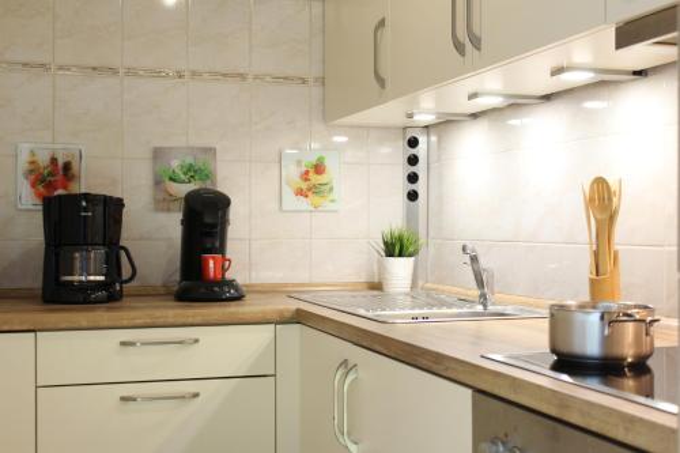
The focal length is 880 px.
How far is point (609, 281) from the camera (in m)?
1.893
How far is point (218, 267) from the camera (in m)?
2.719
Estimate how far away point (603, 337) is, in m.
1.289
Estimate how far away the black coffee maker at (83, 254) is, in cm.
256.4
